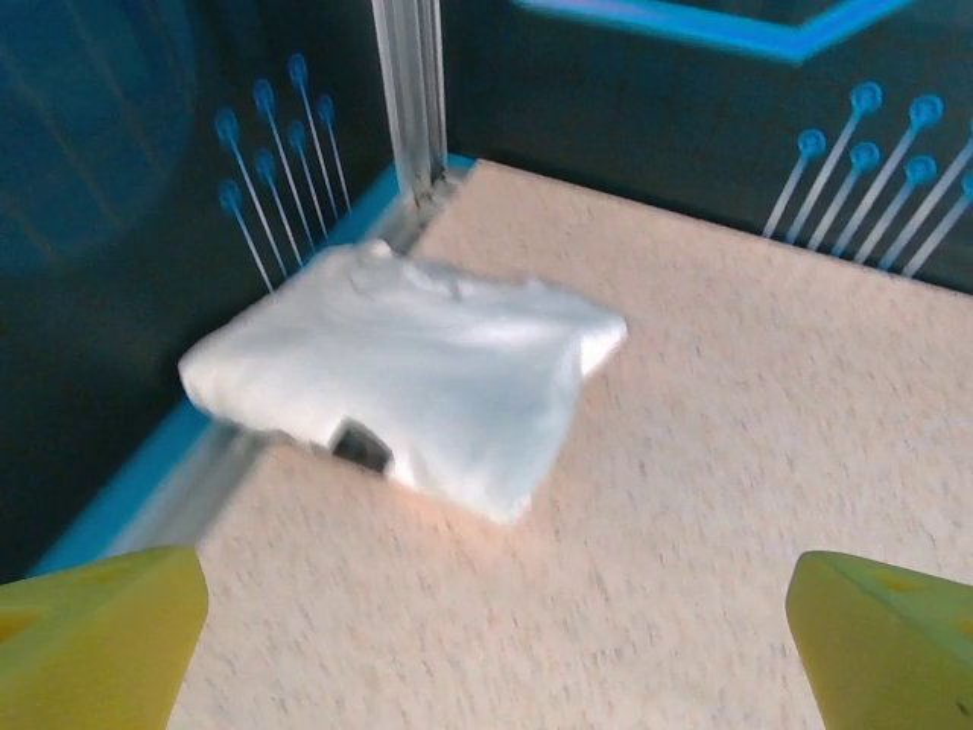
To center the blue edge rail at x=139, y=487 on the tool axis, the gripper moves 8.8 inches to the left and 6.4 inches down.
